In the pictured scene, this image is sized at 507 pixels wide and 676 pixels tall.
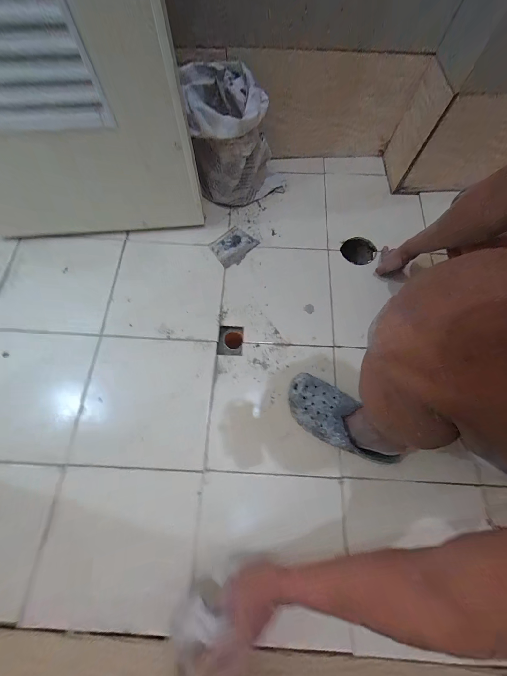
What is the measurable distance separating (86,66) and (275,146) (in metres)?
0.548

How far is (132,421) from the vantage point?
1.911 feet

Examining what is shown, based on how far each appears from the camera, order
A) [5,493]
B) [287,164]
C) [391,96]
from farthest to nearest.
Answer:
1. [287,164]
2. [391,96]
3. [5,493]

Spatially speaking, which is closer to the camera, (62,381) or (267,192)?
(62,381)

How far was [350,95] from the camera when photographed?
2.288ft

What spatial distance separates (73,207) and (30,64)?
0.291 m

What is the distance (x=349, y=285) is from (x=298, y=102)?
547mm

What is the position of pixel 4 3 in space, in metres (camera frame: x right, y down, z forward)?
(-0.342, -0.459, 0.348)

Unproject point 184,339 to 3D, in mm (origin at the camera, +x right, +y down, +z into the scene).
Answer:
(-179, 3, 659)

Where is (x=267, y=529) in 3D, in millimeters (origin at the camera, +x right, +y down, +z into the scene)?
(28, 386, 512)

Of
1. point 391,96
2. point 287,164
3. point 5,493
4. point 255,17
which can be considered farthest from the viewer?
point 287,164

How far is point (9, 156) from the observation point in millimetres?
531

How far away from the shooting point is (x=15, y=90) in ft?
1.450

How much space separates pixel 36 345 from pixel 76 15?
0.635 metres

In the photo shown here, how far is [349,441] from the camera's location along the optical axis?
52.0cm

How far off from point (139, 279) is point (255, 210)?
0.403 metres

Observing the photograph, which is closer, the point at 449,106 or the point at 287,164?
the point at 449,106

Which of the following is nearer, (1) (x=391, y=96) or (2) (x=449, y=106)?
(2) (x=449, y=106)

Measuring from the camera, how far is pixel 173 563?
1.616ft

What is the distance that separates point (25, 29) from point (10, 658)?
959 mm

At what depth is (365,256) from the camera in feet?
2.451

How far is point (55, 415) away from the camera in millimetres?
598

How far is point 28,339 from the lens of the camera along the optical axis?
0.642 meters
